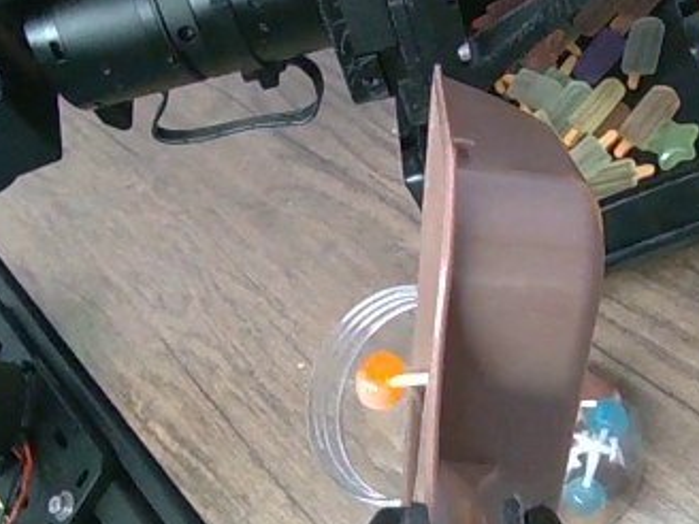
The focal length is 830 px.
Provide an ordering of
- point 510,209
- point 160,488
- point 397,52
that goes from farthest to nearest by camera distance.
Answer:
1. point 160,488
2. point 397,52
3. point 510,209

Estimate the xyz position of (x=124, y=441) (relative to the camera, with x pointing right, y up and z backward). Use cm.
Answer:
(-12.2, -9.9, -47.6)

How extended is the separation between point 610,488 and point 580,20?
213 mm

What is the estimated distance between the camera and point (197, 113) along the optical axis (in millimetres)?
545

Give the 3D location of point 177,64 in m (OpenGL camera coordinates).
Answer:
(-0.059, 0.068, -0.296)

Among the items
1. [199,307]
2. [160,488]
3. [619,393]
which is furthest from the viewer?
[199,307]

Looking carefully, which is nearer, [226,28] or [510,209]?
[510,209]

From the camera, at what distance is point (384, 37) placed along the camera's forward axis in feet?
0.85

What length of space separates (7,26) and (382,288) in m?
0.20

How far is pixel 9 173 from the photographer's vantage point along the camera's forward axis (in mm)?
308

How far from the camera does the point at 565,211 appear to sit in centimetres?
10.7

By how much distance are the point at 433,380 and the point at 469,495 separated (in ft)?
0.05

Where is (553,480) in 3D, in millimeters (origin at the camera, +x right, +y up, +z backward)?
(28, -30, -110)

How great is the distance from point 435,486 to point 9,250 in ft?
1.91

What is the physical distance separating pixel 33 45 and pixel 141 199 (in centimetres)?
25.9

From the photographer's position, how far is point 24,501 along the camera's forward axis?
1.598 ft

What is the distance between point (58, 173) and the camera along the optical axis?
2.042 feet

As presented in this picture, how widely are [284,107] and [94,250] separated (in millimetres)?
165

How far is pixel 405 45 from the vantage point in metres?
0.25

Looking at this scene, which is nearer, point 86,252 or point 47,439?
point 47,439

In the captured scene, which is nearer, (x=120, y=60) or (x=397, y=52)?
(x=397, y=52)

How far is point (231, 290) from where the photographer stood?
467 millimetres

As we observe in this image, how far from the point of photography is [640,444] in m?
0.30
